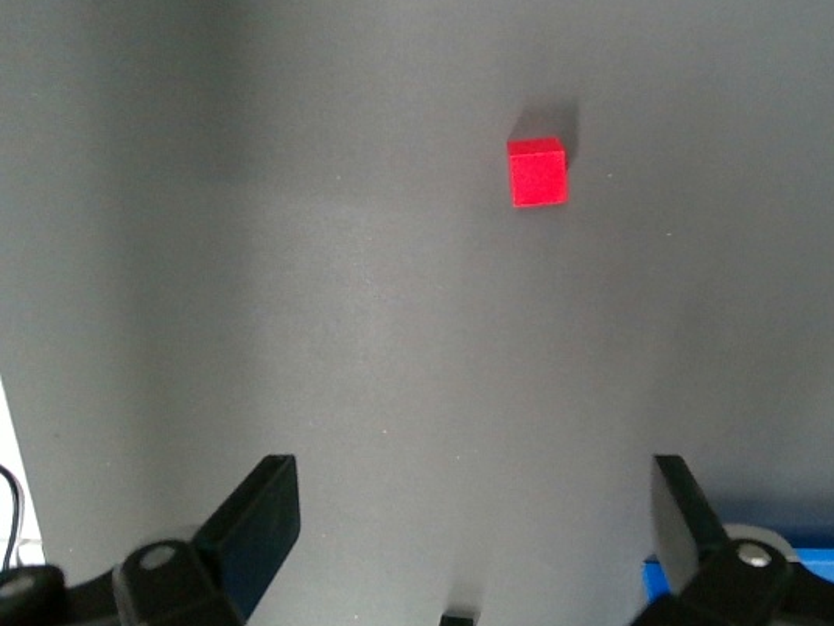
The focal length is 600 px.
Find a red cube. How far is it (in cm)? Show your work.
Position in the image: (537, 161)
Opposite edges: (509, 174), (565, 169)
Apparent size = sqrt((565 - 509)^2 + (174 - 169)^2) = 56 px
Actual size ≈ 3.6 cm
Distance = focal length * actual size / apparent size = 600 * 3.6 / 56 = 38.6 cm
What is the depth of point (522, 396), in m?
0.509
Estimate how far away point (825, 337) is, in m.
0.497
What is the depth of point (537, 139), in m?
0.415
